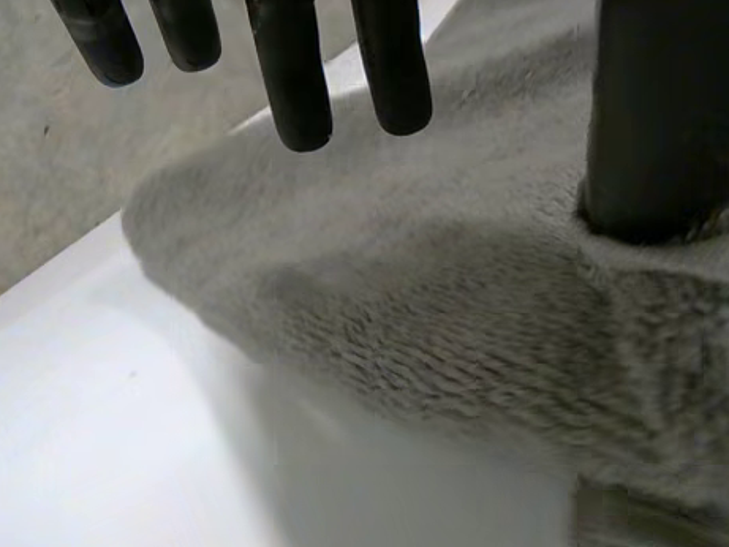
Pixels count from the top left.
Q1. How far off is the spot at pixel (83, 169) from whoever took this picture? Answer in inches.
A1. Close to 23.6 in.

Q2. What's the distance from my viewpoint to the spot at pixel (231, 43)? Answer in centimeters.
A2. That's 63.0 cm.

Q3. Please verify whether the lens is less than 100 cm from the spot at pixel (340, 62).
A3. yes

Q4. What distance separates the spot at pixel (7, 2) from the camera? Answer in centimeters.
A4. Looks like 53.7 cm.

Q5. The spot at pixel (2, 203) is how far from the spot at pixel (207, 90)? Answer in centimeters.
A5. ~22.1 cm

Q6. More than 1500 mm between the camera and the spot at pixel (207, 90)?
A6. no

